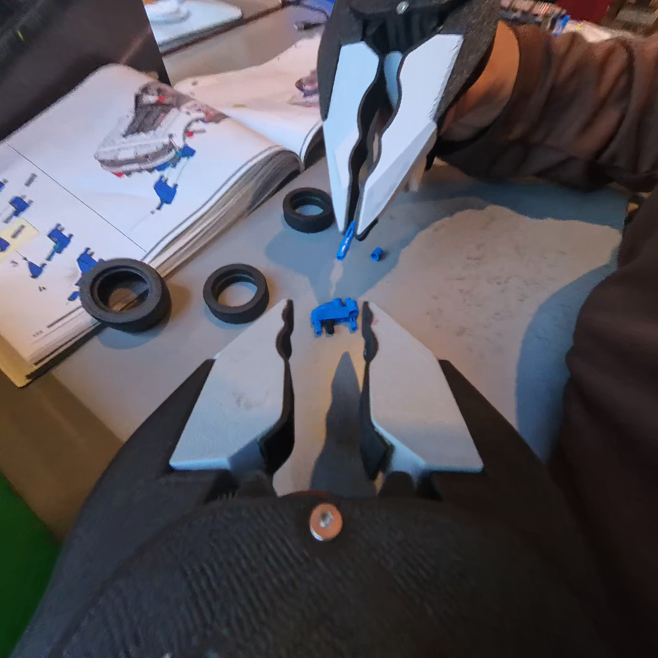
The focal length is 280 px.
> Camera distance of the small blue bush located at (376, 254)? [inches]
approx. 8.5 in
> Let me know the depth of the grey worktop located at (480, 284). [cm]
approx. 21.6 cm
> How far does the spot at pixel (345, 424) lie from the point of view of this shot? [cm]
approx. 16.2 cm
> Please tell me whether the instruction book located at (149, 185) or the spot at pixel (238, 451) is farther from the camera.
the instruction book located at (149, 185)
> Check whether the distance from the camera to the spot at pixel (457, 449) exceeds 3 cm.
yes
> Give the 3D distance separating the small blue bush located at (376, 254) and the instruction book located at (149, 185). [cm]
approx. 18.2 cm
